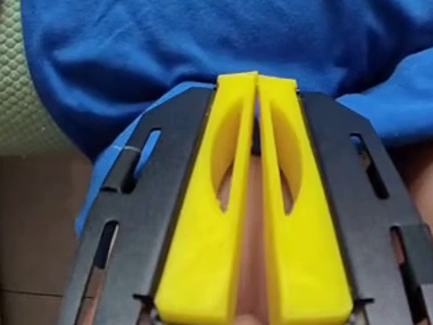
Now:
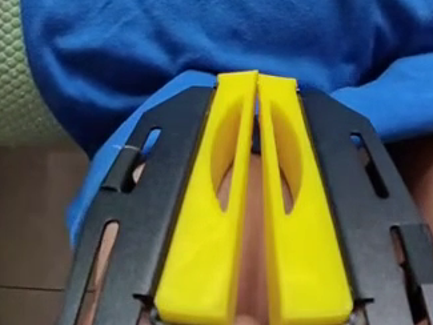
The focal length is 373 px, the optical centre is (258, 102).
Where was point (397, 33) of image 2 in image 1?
[393, 34]
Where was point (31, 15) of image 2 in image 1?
[31, 30]
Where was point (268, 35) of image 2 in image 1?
[258, 42]
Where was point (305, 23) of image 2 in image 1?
[295, 28]
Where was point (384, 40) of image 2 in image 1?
[378, 42]
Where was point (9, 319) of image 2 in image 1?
[31, 324]
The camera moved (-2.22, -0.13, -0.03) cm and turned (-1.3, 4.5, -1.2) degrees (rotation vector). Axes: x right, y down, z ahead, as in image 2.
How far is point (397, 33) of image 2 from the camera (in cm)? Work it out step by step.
Same point in image 1: (393, 34)
Lens distortion: too large to triangulate
Estimated depth ~ 22.5 cm
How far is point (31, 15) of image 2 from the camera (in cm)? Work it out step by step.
Same point in image 1: (31, 30)
Lens distortion: too large to triangulate
Estimated depth ~ 19.7 cm
